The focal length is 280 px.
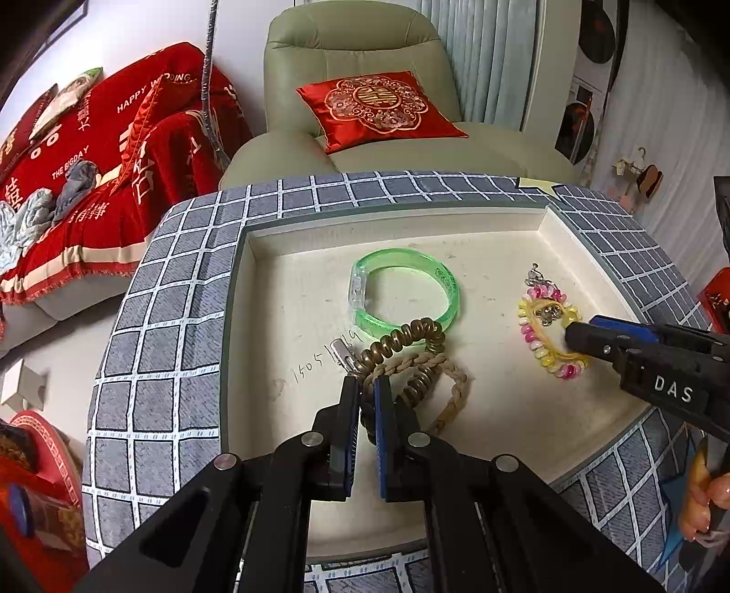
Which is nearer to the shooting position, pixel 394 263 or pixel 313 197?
pixel 394 263

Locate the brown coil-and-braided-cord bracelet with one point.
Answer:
[415,361]

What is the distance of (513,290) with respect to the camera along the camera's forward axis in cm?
19.8

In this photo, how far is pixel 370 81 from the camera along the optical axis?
678 millimetres

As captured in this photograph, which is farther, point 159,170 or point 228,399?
point 159,170

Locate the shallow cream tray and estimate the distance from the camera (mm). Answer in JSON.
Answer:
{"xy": [274, 292], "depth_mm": 194}

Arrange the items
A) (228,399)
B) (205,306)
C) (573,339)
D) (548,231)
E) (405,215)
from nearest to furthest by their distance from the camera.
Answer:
(228,399) → (573,339) → (205,306) → (405,215) → (548,231)

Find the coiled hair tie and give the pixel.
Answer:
(411, 338)

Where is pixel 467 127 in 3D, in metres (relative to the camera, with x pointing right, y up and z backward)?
(0.343, 0.641, -0.779)

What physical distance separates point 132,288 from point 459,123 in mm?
1094

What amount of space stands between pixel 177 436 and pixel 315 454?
12.0 cm

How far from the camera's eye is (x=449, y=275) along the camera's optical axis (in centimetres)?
18.5

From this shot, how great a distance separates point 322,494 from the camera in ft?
0.22

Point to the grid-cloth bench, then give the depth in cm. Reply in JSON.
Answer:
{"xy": [155, 329], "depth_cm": 17.2}

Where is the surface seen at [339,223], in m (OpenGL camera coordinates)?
(-0.022, 0.069, -0.210)

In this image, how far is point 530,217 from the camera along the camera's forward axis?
0.24m

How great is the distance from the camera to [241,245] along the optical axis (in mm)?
183

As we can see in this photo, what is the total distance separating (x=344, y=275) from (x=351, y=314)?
0.04m

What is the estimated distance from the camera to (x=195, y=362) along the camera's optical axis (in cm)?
16.1

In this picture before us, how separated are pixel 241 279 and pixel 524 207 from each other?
0.26 metres

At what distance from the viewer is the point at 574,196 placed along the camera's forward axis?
1.105 feet
